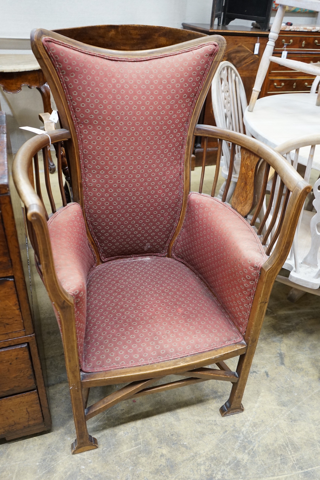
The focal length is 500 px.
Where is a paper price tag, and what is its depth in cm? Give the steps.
Position in the image: (36, 131)
Endpoints: (19, 127), (51, 139)
Span in pixels = √((51 - 19)² + (139 - 127)²) = 34 px
Actual span ≈ 10.4 cm
Distance from the camera = focal length × actual span / span in pixels = 500 × 10.4 / 34 = 152.9 cm
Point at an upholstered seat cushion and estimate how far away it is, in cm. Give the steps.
Position in the image: (150, 315)
Endpoints: (88, 316), (226, 313)
Span in pixels = √((226 - 88)² + (316 - 313)²) = 138 px
Actual span ≈ 41.7 cm
Distance from the camera = focal length × actual span / span in pixels = 500 × 41.7 / 138 = 151.1 cm
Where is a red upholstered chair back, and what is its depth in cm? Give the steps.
Position in the image: (129, 135)
Endpoints: (125, 52), (136, 254)
Span in pixels = √((136 - 125)² + (254 - 52)²) = 202 px
Actual span ≈ 64.3 cm
Distance from the camera = focal length × actual span / span in pixels = 500 × 64.3 / 202 = 159.2 cm
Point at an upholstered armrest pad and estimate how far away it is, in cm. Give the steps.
Position in the image: (72, 260)
Endpoints: (66, 206), (80, 363)
Span in pixels = √((80 - 66)² + (363 - 206)²) = 158 px
Actual span ≈ 44.7 cm
Distance from the camera = focal length × actual span / span in pixels = 500 × 44.7 / 158 = 141.5 cm
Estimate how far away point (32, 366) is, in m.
1.476
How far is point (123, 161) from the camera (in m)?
1.604
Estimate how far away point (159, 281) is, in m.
1.625
